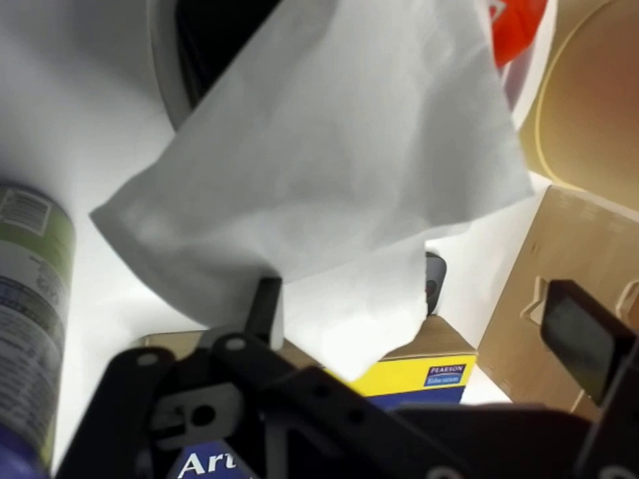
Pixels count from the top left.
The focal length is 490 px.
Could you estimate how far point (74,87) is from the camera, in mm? That's 193 mm.
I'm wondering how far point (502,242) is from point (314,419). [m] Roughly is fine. Just about 0.27 m.
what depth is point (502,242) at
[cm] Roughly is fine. Point (502,242) sits about 32 cm away.
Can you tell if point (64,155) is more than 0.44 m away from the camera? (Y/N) N
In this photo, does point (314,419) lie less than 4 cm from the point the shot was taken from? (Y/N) N
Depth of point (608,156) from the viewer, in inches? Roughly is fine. It's about 8 in away.
